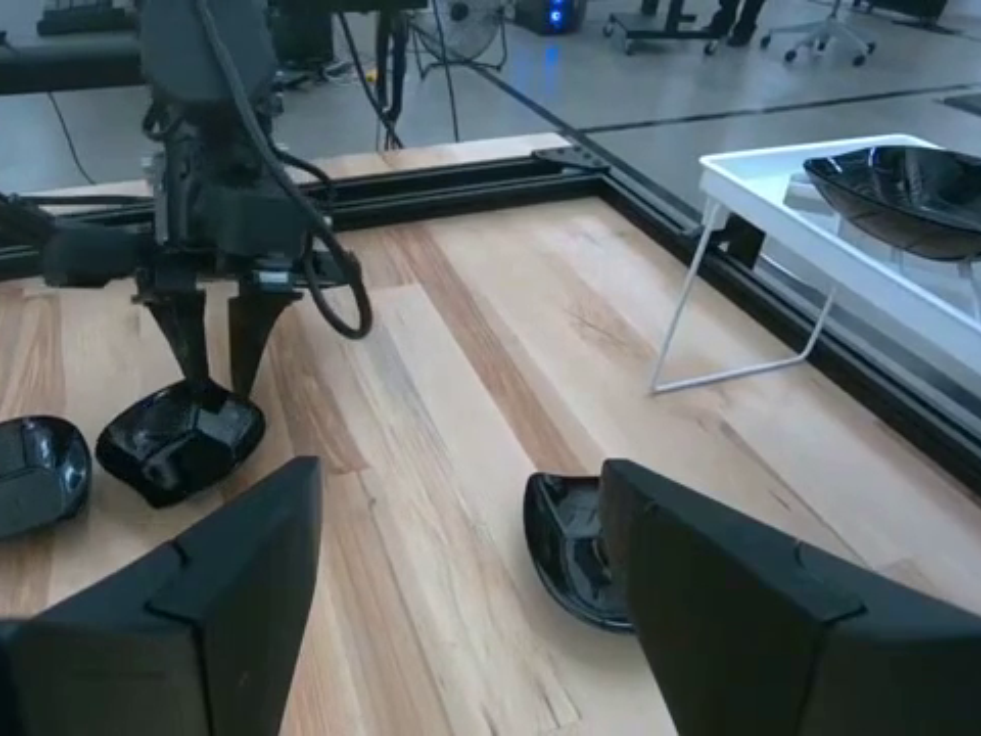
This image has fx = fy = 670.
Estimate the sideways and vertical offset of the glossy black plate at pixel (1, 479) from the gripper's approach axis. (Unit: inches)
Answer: Left: 8.8 inches, down: 4.8 inches.
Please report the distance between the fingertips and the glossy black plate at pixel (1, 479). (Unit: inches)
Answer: 13.1 inches.
